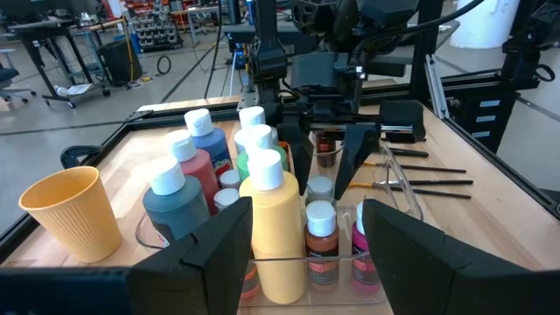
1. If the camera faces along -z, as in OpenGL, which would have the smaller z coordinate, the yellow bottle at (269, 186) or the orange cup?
the orange cup
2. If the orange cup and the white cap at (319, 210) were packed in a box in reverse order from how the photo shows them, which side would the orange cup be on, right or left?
right
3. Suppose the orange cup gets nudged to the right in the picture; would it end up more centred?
yes
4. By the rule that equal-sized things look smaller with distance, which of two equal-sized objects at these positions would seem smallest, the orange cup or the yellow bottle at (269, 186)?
the orange cup
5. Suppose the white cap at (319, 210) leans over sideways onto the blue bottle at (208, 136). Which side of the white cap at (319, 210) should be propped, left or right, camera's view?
left
